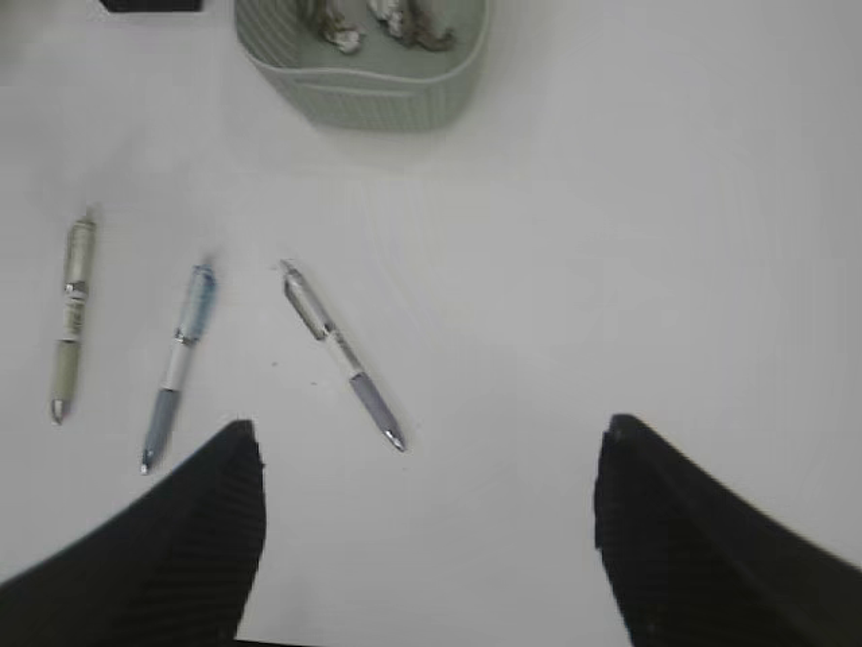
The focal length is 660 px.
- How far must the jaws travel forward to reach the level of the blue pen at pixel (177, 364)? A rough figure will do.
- About 284mm.
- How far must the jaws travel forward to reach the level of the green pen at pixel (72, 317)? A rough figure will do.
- About 308mm.
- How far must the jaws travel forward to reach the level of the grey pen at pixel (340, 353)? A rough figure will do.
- About 280mm.
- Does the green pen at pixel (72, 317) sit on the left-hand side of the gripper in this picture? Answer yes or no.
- yes
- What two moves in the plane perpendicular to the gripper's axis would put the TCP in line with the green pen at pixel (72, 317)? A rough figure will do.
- It's 233mm left and 124mm down in the gripper's frame.
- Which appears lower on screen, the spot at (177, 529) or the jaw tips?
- In the camera image, the spot at (177, 529) appears lower than the jaw tips.
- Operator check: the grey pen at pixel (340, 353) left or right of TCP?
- Left, judging by the image.
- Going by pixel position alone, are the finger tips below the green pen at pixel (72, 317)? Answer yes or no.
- Yes.
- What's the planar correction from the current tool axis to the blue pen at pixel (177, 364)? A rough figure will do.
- To center the blue pen at pixel (177, 364) on the tool axis, the gripper moves 160mm left and 147mm down.
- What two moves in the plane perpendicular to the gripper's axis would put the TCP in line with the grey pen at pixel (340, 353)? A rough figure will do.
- Aligning the claw with the grey pen at pixel (340, 353) in the gripper's own frame takes 52mm left and 139mm down.
